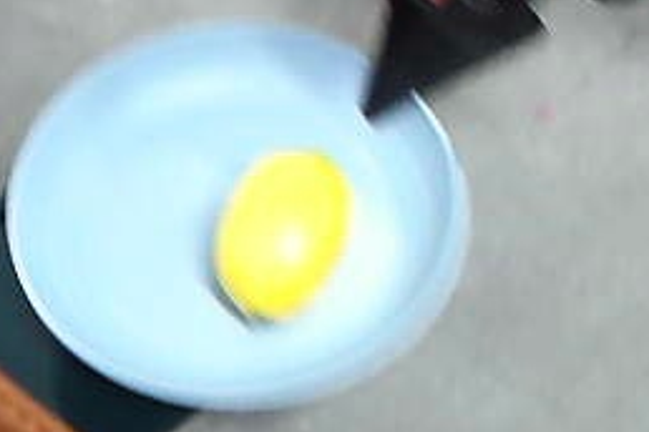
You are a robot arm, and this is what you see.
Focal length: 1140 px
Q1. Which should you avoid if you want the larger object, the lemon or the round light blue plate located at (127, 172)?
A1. the lemon

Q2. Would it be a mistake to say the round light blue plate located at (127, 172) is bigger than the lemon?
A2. no

